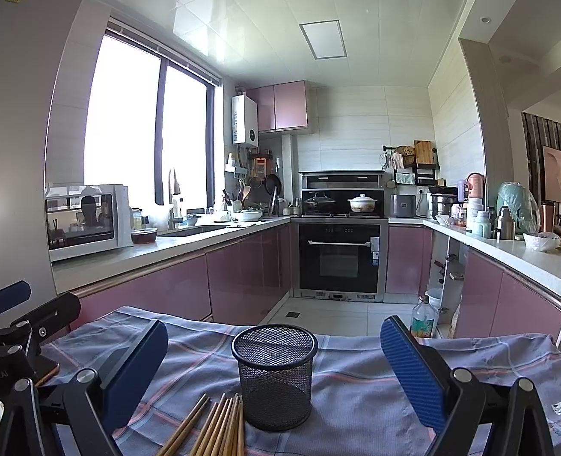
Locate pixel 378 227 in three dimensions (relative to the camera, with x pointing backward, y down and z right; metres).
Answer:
(-2.236, -0.013, 0.873)

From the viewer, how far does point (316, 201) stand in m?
2.54

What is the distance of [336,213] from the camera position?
2.57 meters

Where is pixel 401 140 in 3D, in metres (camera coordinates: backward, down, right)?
(-2.567, -0.981, 1.321)

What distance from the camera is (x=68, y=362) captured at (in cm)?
28.6

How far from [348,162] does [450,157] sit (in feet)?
3.71

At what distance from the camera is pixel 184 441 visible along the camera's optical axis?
0.20 meters

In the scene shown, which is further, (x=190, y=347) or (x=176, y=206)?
(x=176, y=206)

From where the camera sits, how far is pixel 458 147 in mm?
1793

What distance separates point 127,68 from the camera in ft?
4.40

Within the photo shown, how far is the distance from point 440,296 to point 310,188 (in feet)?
5.76

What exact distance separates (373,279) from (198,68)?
2.51 m

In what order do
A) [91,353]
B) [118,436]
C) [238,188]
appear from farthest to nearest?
[238,188] > [91,353] > [118,436]

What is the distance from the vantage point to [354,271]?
7.751 ft

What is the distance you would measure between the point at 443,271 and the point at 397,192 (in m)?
1.13

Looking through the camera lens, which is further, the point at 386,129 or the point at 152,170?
the point at 386,129

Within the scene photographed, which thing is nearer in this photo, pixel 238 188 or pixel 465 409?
pixel 465 409

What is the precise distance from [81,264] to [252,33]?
6.481 feet

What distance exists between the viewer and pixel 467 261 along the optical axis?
1074 mm

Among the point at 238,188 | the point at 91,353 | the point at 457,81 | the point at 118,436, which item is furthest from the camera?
the point at 238,188

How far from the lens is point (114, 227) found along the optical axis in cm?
83.8

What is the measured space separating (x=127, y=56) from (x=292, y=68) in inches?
62.42

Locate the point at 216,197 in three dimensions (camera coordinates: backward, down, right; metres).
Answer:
(-2.494, -0.300, -0.620)
